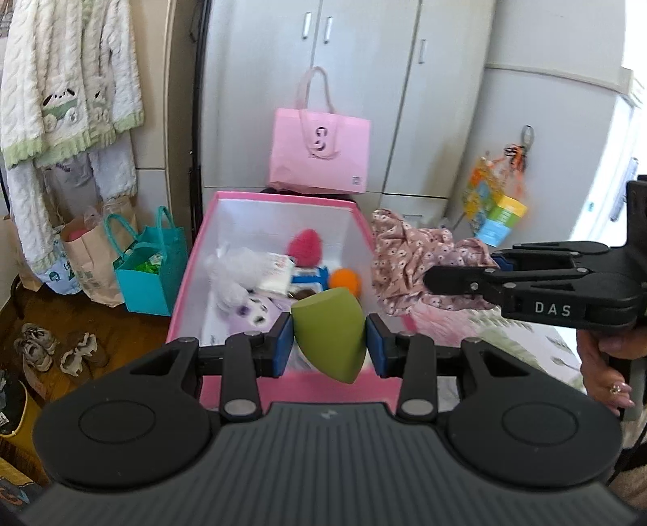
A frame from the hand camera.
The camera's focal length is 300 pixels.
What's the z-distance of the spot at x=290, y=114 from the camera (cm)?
90.7
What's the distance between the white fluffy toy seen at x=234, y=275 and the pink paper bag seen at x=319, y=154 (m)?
0.713
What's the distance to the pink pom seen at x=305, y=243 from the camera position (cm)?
44.3
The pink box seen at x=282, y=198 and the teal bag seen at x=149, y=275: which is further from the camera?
teal bag
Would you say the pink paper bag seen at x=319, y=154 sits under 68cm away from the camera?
nope
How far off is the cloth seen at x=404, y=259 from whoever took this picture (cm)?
19.9
